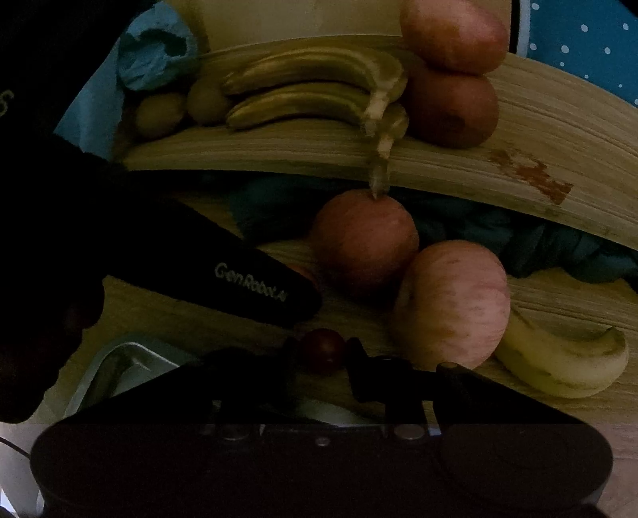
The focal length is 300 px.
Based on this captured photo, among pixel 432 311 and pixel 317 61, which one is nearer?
pixel 432 311

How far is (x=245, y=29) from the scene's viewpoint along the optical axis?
20.9 centimetres

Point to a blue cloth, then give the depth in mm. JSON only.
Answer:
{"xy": [156, 52], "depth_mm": 185}

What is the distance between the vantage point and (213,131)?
0.751 feet

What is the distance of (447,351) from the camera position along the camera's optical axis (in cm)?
11.8

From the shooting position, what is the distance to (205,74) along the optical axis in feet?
0.746

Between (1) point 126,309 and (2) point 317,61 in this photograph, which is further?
(1) point 126,309

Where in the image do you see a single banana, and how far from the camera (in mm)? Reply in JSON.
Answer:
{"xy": [558, 367], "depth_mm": 116}

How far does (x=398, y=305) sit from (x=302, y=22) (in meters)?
0.253

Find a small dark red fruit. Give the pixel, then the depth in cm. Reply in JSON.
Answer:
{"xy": [323, 348], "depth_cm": 14.8}

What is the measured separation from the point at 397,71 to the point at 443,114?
0.130ft

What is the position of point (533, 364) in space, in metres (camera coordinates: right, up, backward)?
(0.110, -0.047, -0.123)

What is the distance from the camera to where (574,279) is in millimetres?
174

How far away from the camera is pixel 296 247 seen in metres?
0.221

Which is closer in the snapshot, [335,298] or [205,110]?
[335,298]

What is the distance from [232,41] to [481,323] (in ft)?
1.051

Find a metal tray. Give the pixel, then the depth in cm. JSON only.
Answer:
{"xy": [120, 367], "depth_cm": 16.4}

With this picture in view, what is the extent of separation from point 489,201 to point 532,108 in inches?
4.59

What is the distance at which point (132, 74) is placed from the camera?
0.192 m

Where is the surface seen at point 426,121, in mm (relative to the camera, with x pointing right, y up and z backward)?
(64, 96, -161)

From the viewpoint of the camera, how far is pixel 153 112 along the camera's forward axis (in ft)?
0.725
